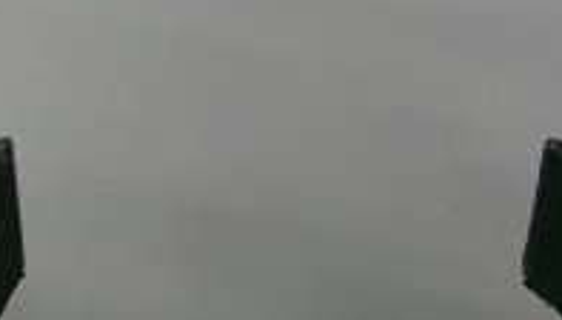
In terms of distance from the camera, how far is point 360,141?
0.146 meters

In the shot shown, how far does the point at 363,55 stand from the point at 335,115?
20 mm

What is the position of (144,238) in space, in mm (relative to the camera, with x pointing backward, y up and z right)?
(-129, -16, -29)

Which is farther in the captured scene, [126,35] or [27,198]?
[126,35]

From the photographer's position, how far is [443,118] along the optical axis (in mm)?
151

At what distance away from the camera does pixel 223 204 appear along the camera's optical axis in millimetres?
135

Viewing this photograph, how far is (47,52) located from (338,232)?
81 millimetres

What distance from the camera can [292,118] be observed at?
146mm

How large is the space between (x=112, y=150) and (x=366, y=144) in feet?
0.190

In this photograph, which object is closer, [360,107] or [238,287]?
[238,287]

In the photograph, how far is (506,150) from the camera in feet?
0.491

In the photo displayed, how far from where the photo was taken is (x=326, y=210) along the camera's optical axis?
13.7 cm

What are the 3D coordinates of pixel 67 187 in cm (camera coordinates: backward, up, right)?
(-13.1, -0.6, -4.7)

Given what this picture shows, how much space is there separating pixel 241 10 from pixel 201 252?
0.065m

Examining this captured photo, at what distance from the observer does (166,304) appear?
12.4 cm

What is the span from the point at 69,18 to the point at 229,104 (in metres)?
0.047

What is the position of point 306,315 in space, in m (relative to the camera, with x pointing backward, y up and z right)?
(-0.127, -0.031, 0.005)

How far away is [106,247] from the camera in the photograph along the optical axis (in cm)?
12.7

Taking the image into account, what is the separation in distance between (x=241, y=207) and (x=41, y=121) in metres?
0.050

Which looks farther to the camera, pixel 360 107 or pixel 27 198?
pixel 360 107

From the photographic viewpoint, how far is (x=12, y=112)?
5.39 inches
